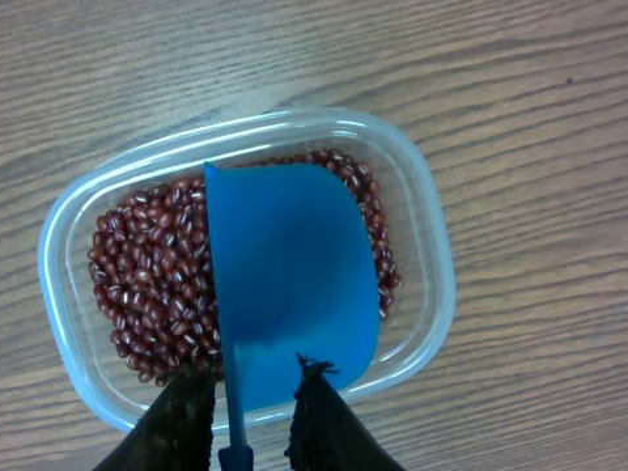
Measured at the fingertips, my distance to the bowl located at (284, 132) is 103 millimetres.
In the wrist view, the vertical jog that puts the tool tip in line with the scoop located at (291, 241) is 19 millimetres up.
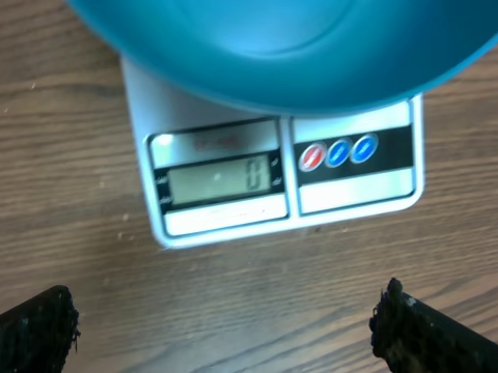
Measured at the fingertips, my distance to the blue bowl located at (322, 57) is 123 millimetres.
